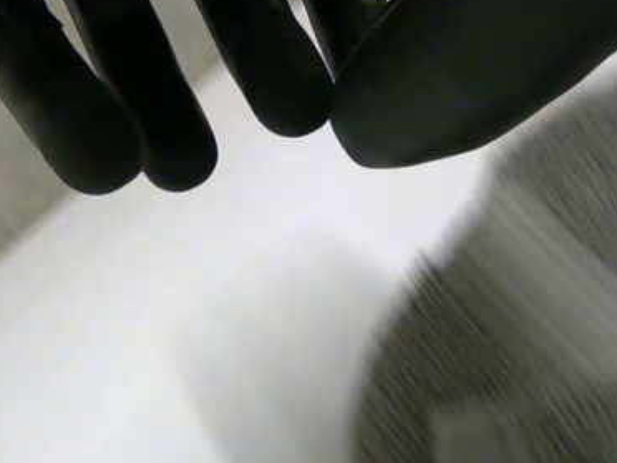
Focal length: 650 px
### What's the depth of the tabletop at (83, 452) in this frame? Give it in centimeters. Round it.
31 cm

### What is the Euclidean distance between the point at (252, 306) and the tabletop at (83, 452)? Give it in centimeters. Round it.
10 cm

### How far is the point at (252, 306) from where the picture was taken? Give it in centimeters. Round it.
32 cm

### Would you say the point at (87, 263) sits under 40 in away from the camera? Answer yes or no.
yes

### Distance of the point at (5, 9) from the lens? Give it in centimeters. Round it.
12 cm

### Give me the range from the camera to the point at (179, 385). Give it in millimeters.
304 mm

